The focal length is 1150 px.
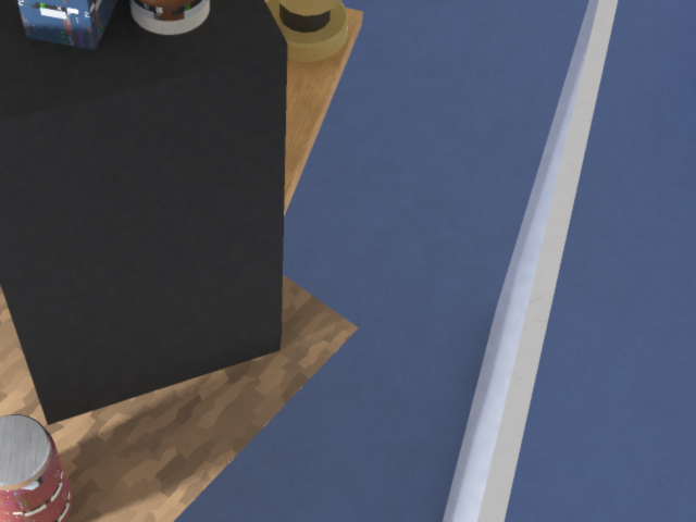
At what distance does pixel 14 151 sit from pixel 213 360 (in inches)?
17.59

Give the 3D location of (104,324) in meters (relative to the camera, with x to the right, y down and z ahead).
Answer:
(-0.245, 0.064, 1.161)

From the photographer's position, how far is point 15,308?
1081 millimetres

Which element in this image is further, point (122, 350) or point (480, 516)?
point (122, 350)

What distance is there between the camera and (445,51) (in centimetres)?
260.6

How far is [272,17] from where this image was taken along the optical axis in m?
0.97

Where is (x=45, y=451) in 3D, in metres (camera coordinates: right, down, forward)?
(-0.291, 0.183, 1.105)

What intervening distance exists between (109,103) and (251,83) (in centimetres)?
12.2

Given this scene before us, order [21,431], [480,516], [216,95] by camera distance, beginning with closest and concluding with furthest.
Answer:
[480,516], [216,95], [21,431]

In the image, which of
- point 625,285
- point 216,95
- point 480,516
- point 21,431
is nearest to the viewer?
point 480,516

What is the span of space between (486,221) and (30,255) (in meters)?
1.42

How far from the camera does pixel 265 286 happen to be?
1223mm

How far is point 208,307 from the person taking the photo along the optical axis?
3.971 ft

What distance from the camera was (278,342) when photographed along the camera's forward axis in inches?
52.25

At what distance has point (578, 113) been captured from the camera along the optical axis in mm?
1143

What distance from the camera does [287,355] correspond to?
134.1 cm

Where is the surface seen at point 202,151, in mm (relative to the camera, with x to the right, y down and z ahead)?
(-127, -96, 1010)

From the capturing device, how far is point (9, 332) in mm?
1337

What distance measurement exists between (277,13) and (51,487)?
2.545 feet

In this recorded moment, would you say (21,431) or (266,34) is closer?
(266,34)

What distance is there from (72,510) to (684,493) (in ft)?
3.92

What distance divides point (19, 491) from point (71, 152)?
1.164 ft

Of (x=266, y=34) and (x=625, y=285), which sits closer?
(x=266, y=34)
